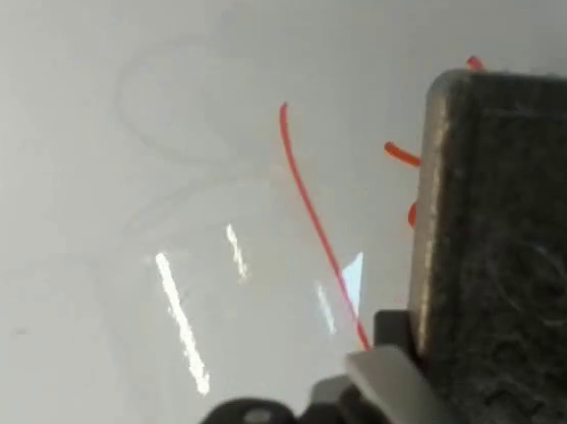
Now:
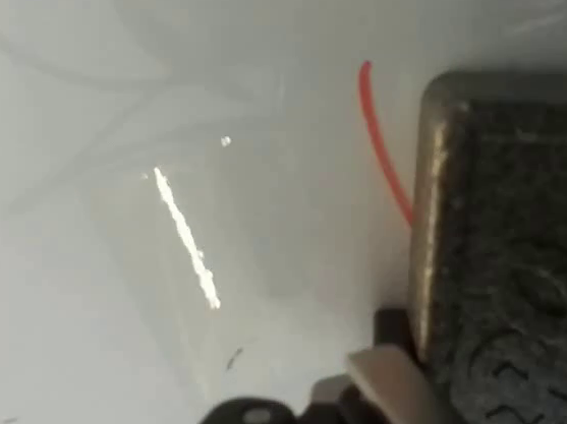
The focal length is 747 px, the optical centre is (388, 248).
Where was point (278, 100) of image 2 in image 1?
[230, 115]
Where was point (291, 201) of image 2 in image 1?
[234, 183]
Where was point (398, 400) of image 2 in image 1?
on the gripper
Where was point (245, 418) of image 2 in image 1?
on the gripper
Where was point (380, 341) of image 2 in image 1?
on the gripper
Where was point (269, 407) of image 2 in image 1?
on the gripper
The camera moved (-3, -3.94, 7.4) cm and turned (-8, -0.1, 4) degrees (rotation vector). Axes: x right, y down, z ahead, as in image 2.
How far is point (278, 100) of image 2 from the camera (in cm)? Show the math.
Same point in image 1: (230, 115)
Lens distortion: small
Corrected for the turn = (230, 115) rotated by (8, 0.1, -4) degrees = (213, 16)
Shift in y = 16 − 100 = -84 px
Pixels from centre = 16 − 248 = -232 px
Depth = (focal length × move down − pixels from centre × move ahead) ÷ shift = (747 × (-3.94) − (-232) × 7.4) ÷ (-84) = (-2943.18 − (-1716.8)) ÷ (-84) = -1226.38 ÷ (-84) = 14.6 cm
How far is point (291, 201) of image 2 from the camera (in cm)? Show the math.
Same point in image 1: (234, 183)
Lens distortion: small
Corrected for the turn = (234, 183) rotated by (8, 0.1, -4) degrees = (224, 87)
Shift in y = 87 − 201 = -114 px
Pixels from centre = 87 − 248 = -161 px
Depth = (focal length × move down − pixels from centre × move ahead) ÷ shift = (747 × (-3.94) − (-161) × 7.4) ÷ (-114) = (-2943.18 − (-1191.4)) ÷ (-114) = -1751.78 ÷ (-114) = 15.4 cm
